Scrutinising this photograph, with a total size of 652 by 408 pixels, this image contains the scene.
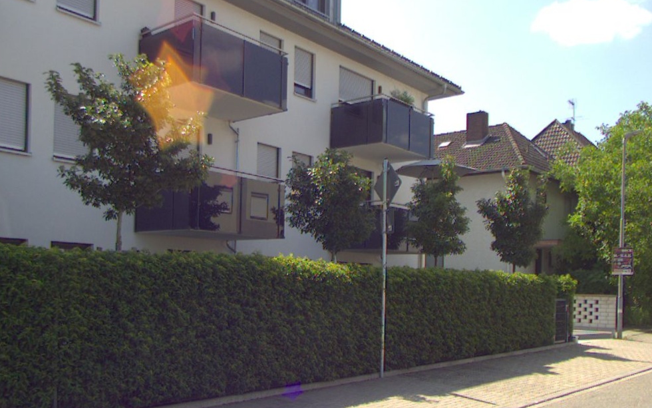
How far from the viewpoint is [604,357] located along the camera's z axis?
50.6 ft

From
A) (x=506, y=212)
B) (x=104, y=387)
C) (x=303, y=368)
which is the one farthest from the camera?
(x=506, y=212)

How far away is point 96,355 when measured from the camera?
7.32 meters

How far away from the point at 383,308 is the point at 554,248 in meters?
21.7

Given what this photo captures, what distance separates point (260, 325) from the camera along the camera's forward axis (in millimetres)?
9250

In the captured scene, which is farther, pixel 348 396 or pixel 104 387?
pixel 348 396

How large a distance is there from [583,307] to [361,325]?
47.8ft

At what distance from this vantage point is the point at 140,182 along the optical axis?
8.44 meters

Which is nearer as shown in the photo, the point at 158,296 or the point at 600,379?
the point at 158,296

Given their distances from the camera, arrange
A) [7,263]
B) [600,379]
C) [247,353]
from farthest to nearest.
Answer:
[600,379] → [247,353] → [7,263]

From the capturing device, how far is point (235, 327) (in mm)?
8814

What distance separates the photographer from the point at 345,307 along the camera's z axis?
432 inches

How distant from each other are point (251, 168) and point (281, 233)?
369 cm

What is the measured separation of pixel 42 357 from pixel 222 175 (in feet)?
23.0

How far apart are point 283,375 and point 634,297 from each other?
22548mm

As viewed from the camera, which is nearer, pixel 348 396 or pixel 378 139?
pixel 348 396

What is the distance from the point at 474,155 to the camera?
3113 centimetres

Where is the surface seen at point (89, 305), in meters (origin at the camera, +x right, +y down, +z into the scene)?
(-2.67, 1.09, 7.10)

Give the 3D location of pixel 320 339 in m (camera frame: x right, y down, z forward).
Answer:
(-0.09, 2.06, 10.26)

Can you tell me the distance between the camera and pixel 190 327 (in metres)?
8.25

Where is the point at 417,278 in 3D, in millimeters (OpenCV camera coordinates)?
(1726, 1383, 12698)

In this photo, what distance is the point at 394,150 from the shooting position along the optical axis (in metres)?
20.0

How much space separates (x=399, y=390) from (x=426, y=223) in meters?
6.33
